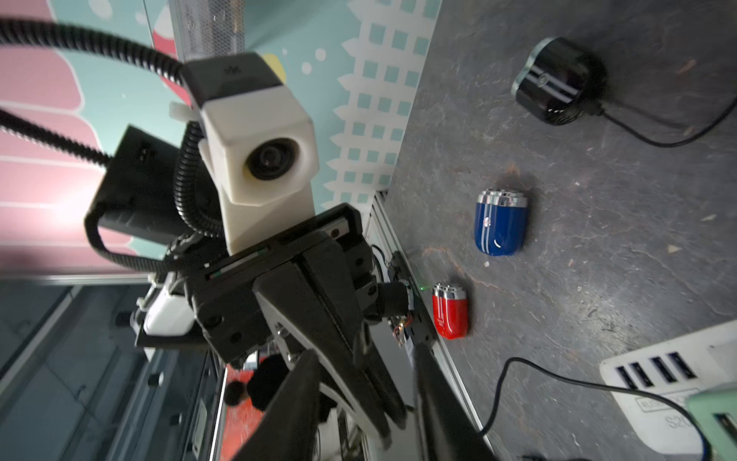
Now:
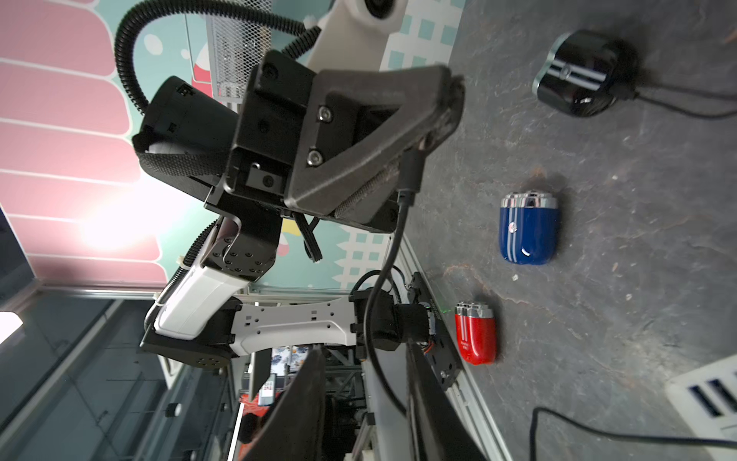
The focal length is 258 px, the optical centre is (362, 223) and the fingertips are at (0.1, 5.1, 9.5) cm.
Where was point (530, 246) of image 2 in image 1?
[501, 239]
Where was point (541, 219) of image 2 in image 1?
[512, 216]
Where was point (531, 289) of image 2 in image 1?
[500, 275]
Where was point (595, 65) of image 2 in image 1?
[569, 78]
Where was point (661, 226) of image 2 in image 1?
[610, 231]
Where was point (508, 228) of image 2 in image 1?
[483, 223]
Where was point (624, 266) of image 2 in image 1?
[578, 262]
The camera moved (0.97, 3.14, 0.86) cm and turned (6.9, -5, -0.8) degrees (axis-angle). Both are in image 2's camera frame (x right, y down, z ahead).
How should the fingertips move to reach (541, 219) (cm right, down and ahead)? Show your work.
Match in image 1: (512, 216)
Lens distortion: small
Without the rotation = (512, 216) rotated by (-6.9, 5, 0.8) degrees = (545, 250)
Disparity in y = 250 - 219 = 31 px
Pixels from centre = 250 - 223 = 27 px
Depth = (focal length * move down - pixels from centre * move ahead) / disparity = (258 * 3.14 - 27 * 0.86) / 31 = (810.12 - 23.22) / 31 = 786.9 / 31 = 25.4 cm
Right of the camera = (x - centre x) * depth / focal length = (541 - 362) * 25.4 / 258 = 17.6 cm
Down from the camera = (y - centre y) * depth / focal length = (219 - 223) * 25.4 / 258 = -0.4 cm
Offset = (right, down, depth) - fingertips = (17.6, -0.4, 25.4) - (0.1, 5.1, 9.5) = (17.5, -5.5, 15.9) cm
Between the fingers? no
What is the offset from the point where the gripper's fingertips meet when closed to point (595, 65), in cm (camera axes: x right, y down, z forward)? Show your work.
Match in image 1: (569, 78)
Lens distortion: small
Without the rotation = (569, 78) rotated by (-6.9, 5, 0.8) degrees = (597, 110)
Disparity in y = 110 - 65 = 45 px
Pixels from centre = 110 - 223 = -113 px
Depth = (focal length * move down - pixels from centre * move ahead) / disparity = (258 * 3.14 - (-113) * 0.86) / 45 = (810.12 - (-97.18)) / 45 = 907.3 / 45 = 20.2 cm
Right of the camera ~ 18.4 cm
Down from the camera ~ -11.6 cm
Offset = (right, down, depth) - fingertips = (18.4, -11.6, 20.2) - (0.1, 5.1, 9.5) = (18.3, -16.7, 10.7) cm
Between the fingers? no
